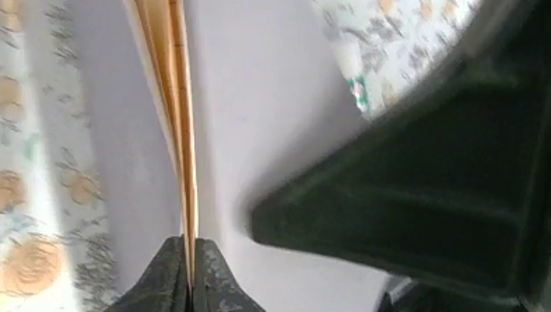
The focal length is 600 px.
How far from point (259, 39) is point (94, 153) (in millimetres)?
130

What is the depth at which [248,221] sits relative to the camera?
7.65 inches

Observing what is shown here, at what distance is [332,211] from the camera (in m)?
0.187

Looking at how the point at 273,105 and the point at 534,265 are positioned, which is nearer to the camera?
the point at 534,265

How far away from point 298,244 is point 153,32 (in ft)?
0.344

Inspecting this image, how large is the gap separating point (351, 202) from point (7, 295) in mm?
170

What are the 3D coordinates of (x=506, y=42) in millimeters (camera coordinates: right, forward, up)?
(59, 165, 29)

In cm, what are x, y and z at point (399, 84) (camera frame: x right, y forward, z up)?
(8.5, 43.8, 5.0)

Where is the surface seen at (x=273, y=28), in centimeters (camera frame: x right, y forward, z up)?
(-0.1, 18.5, 3.8)

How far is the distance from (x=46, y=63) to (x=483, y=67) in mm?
180

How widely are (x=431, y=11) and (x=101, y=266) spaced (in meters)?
0.297

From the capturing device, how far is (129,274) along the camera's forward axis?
286mm

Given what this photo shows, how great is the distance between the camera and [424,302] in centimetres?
49.4

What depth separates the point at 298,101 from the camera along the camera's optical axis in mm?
190

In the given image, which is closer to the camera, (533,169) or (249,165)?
(533,169)

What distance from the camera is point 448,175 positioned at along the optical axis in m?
0.179

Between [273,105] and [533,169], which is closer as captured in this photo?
[533,169]

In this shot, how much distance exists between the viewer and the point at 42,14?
0.824 ft

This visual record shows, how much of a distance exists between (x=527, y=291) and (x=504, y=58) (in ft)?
0.203

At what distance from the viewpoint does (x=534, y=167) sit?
16.5cm

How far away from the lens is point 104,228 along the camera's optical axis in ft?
0.952
